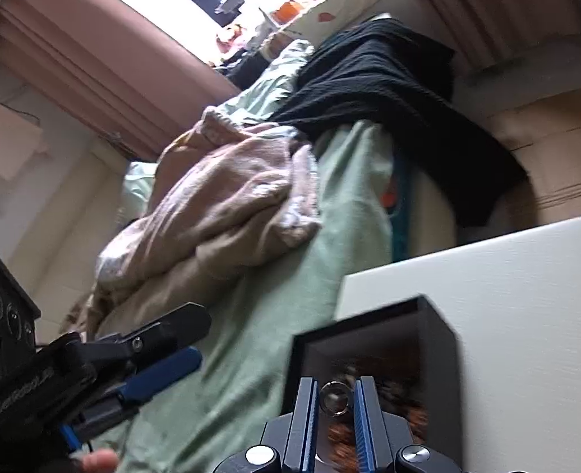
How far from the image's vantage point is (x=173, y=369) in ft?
0.673

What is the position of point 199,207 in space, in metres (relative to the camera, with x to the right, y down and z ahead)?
(-0.140, -0.047, 0.522)

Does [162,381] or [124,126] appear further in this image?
[124,126]

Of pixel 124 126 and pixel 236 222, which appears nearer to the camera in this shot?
pixel 236 222

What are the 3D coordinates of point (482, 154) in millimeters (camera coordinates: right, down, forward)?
(423, -205, 689)

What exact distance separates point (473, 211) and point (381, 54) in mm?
462

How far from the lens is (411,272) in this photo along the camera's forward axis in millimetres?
275

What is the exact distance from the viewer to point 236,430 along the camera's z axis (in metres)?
0.305

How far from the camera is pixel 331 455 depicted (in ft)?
0.603

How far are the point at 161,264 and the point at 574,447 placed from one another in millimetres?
601

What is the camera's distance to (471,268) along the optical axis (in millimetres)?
232

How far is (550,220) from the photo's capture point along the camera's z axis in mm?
636

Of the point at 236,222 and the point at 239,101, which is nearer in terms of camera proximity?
the point at 236,222

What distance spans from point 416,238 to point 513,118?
0.763m

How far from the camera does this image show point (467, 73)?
1217 millimetres

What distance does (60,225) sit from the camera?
190.4 cm

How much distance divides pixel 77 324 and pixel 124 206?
579 millimetres
